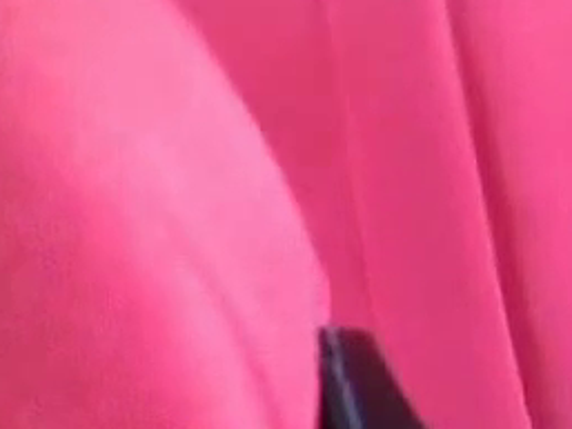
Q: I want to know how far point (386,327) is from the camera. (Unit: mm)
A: ~371 mm
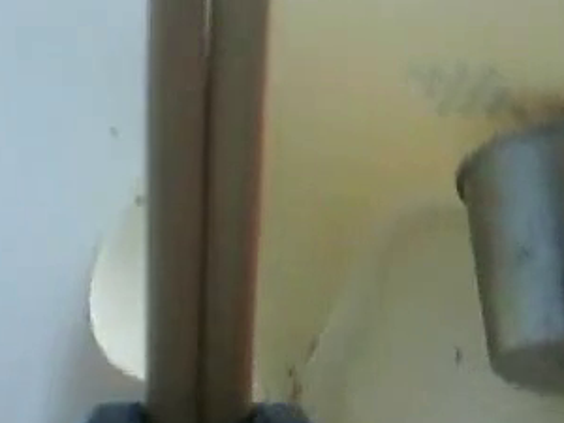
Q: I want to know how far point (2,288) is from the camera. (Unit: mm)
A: ~353 mm
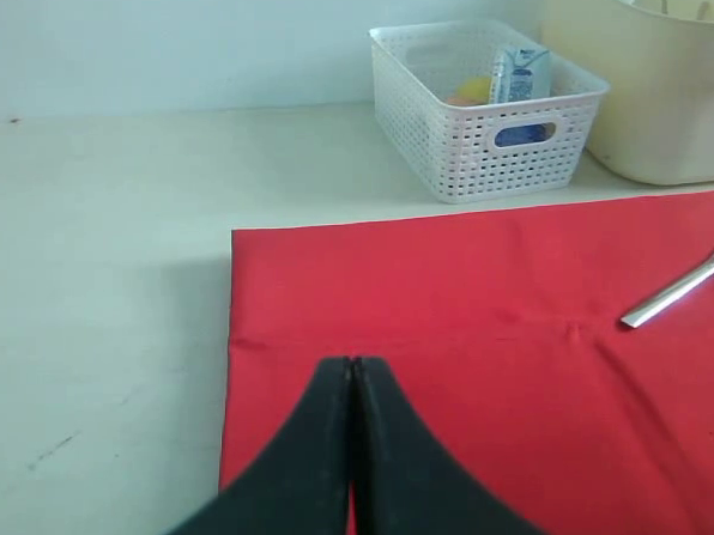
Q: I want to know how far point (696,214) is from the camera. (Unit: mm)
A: ~465 mm
